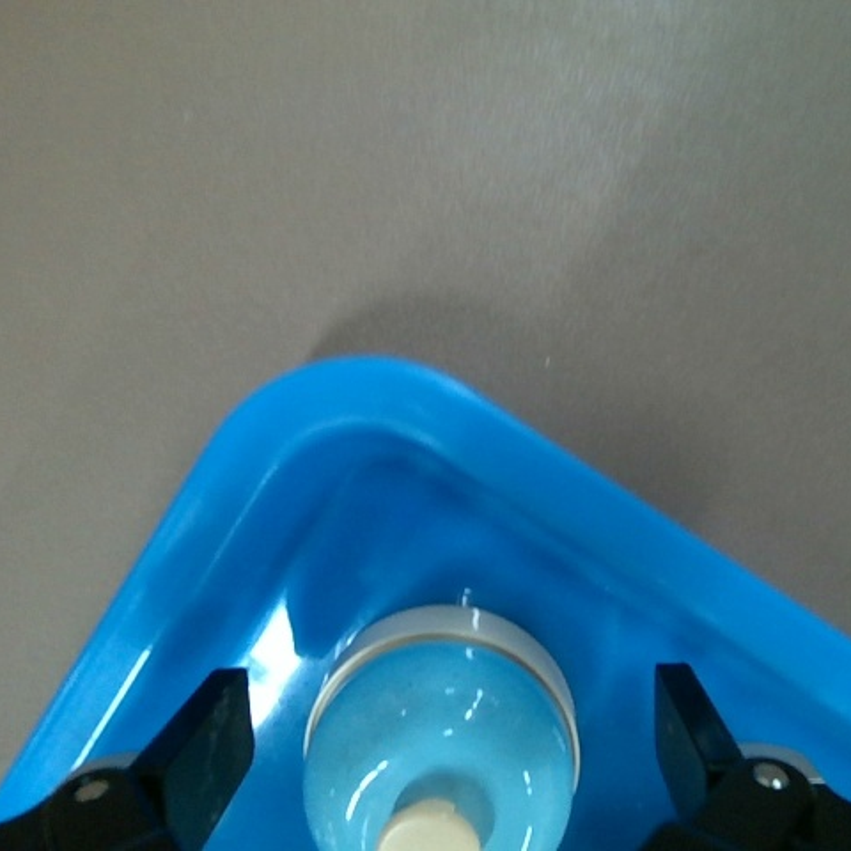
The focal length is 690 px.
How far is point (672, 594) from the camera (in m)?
0.13
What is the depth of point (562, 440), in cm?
16.2
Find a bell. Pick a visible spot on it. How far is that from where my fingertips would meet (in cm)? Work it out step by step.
Where the fingertips would meet: at (451, 678), depth ≈ 16.4 cm
Bell: at (440, 743), depth ≈ 13.6 cm
Forward = object depth - fingertip depth = 13.6 - 16.4 = -2.8 cm
Right of the fingertips ≈ 0.0 cm
Down from the fingertips ≈ 0.3 cm
Straight-line distance = √(forward² + right² + down²) = √((-2.8)² + 0.0² + 0.3²) = 2.8 cm
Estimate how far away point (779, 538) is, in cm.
16.5
